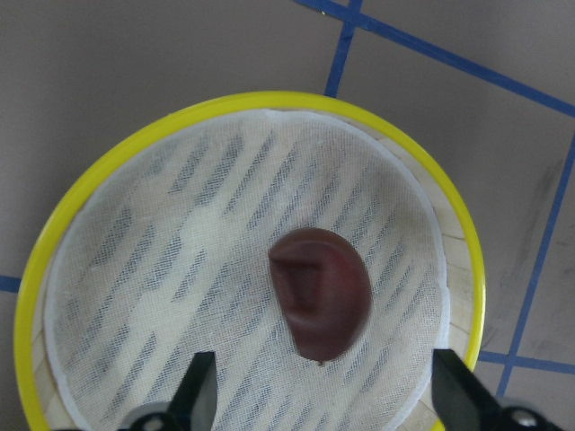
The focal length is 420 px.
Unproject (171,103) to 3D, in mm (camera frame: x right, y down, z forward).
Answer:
(-81, -75, 279)

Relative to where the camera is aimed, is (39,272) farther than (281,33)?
No

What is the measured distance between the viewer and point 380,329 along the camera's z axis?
253 mm

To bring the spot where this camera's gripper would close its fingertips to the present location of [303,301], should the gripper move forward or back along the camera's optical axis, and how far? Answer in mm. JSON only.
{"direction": "forward", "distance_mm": 69}

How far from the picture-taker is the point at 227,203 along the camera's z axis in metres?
0.224

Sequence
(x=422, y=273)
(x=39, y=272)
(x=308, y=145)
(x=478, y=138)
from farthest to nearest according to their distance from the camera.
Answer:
(x=478, y=138)
(x=422, y=273)
(x=308, y=145)
(x=39, y=272)

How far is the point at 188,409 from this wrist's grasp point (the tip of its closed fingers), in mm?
62

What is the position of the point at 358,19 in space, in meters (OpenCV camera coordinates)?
(0.050, -0.144, 0.307)

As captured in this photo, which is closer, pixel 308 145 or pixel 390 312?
pixel 308 145

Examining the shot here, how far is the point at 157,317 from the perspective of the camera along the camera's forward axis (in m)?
0.221

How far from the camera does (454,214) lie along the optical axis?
0.223 m

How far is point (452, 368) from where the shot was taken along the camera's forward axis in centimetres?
13.3

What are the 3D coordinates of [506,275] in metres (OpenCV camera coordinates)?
(0.195, 0.055, 0.376)

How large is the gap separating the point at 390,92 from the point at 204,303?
8.31 inches

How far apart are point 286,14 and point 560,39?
0.247m

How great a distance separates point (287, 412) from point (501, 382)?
0.255m

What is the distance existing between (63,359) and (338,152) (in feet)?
0.577

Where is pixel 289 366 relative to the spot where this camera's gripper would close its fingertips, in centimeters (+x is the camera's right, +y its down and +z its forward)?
(-1.3, 3.0, 8.1)

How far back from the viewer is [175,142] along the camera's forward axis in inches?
8.00

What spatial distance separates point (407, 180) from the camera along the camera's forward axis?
9.14 inches

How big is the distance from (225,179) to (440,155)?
201mm

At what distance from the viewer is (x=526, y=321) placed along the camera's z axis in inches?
15.37

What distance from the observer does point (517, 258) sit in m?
0.377

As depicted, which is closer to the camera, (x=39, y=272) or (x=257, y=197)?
(x=39, y=272)

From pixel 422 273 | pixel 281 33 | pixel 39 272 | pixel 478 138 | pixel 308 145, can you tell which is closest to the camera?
pixel 39 272

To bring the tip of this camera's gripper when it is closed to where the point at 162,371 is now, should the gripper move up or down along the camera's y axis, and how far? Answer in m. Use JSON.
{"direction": "down", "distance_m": 0.025}

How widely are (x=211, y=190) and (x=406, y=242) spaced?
118 mm
